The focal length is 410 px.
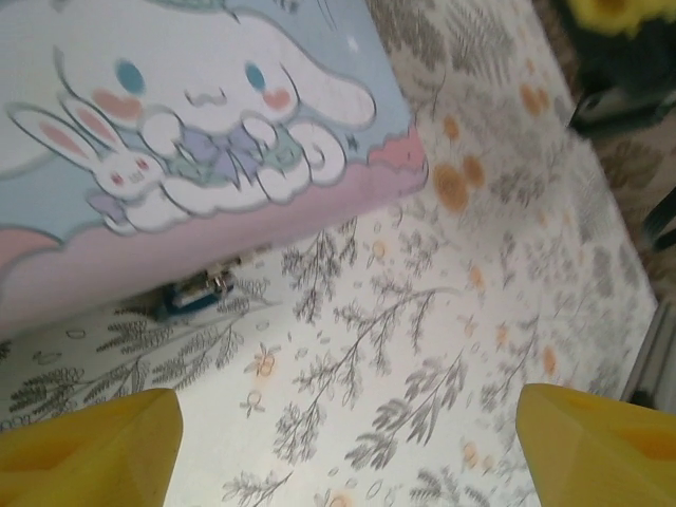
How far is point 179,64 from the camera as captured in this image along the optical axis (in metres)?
0.102

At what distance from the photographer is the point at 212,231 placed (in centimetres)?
9.8

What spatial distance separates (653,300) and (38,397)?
25.53 inches

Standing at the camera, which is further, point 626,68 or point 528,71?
point 528,71

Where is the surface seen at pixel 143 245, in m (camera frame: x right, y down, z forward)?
(-0.043, -0.002, 0.088)

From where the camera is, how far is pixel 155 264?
0.293 ft

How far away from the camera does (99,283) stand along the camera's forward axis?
0.082m

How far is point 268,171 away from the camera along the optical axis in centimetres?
11.2

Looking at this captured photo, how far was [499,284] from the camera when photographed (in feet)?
1.021

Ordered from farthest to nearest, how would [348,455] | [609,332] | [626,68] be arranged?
[609,332], [348,455], [626,68]

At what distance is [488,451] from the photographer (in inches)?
10.07

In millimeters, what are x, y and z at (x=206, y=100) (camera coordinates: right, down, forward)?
(-35, -39, 105)

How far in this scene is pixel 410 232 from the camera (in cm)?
26.1

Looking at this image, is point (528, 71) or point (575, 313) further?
point (528, 71)

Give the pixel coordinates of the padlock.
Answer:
(196, 297)

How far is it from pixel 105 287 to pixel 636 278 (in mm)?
602

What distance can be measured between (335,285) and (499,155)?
0.760 ft

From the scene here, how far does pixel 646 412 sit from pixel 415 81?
28.2 cm
